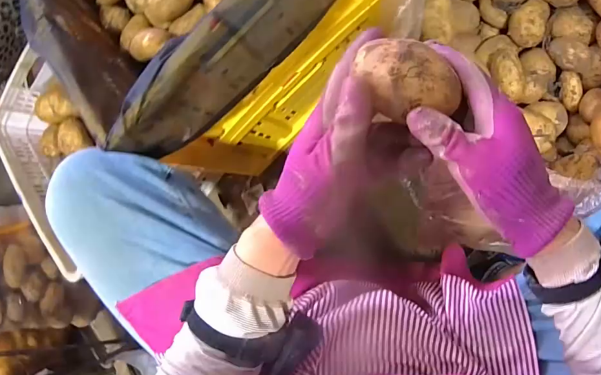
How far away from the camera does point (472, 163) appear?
236mm

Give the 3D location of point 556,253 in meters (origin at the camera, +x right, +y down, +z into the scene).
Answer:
(0.174, 0.044, 0.229)

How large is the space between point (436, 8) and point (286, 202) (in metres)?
0.46

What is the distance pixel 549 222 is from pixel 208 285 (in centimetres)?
25.9

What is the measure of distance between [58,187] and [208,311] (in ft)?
0.69

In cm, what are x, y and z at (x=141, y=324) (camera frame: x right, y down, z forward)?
(-17.1, 14.1, 37.9)

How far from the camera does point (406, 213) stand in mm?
760

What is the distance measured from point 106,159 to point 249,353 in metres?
0.24

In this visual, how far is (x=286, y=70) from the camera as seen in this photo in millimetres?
565

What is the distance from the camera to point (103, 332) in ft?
3.25

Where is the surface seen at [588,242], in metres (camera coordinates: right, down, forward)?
(0.193, 0.035, 0.215)

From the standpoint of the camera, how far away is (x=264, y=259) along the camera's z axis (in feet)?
0.99

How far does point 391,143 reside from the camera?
30.4 centimetres

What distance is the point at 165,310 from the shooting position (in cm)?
38.8

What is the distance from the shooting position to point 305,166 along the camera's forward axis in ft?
0.88

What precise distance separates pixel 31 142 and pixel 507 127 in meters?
1.05

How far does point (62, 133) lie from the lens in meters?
0.80
